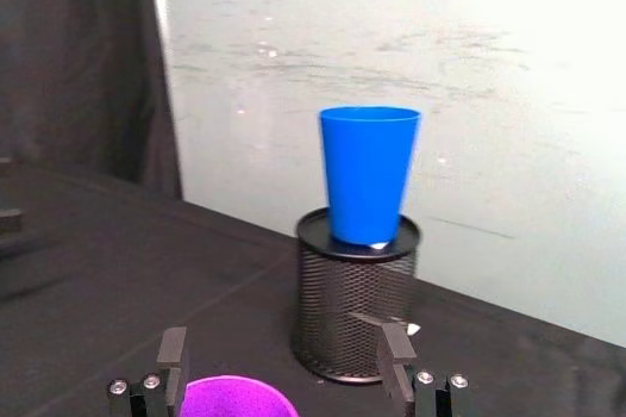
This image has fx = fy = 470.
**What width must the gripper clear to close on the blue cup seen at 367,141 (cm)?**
4.9 centimeters.

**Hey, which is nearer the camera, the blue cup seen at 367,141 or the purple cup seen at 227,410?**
The purple cup.

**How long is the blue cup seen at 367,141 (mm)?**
95 millimeters.

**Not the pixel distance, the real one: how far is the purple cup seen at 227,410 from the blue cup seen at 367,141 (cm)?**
16.2 centimeters.

